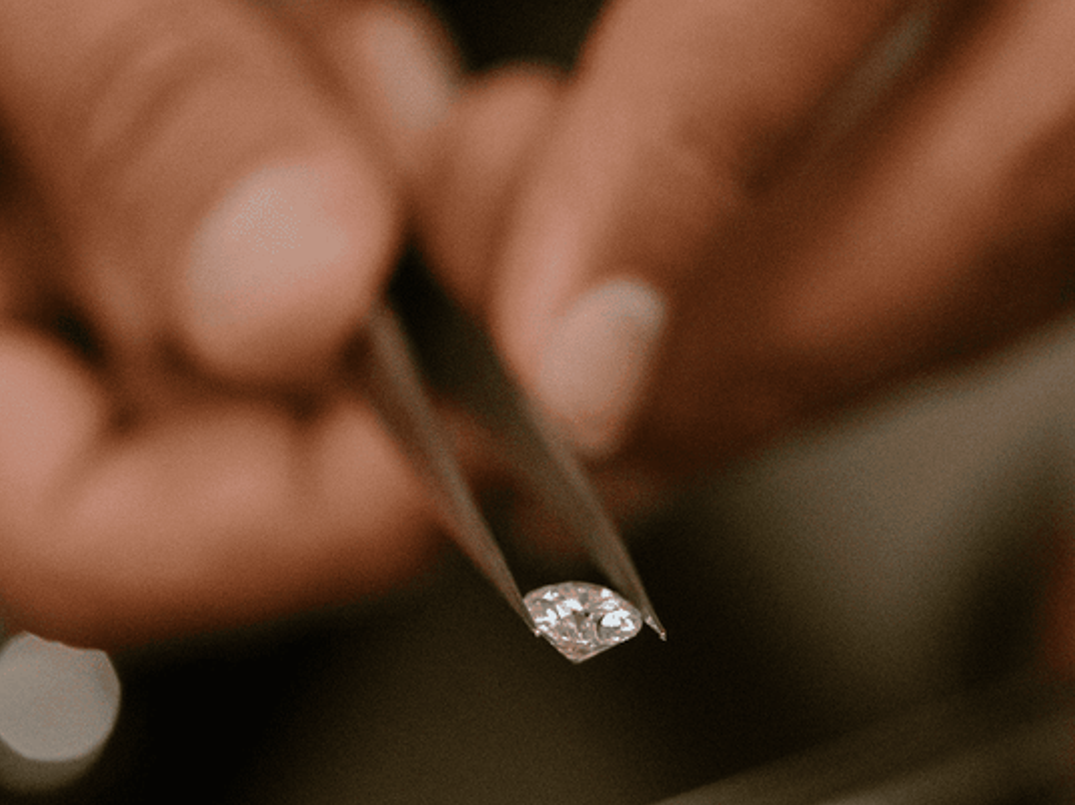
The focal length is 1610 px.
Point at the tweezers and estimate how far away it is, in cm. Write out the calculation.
Pixel: (503, 431)
Edges: (381, 305), (659, 633)
Apparent span = √((659 − 381)² + (633 − 305)²) = 430 px
Physical span ≈ 3.2 cm
Distance from the camera = focal length × physical span ÷ apparent span = 1610 × 3.2 ÷ 430 = 12.0 cm
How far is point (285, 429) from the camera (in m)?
0.157
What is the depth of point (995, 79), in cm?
16.0
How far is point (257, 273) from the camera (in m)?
0.133
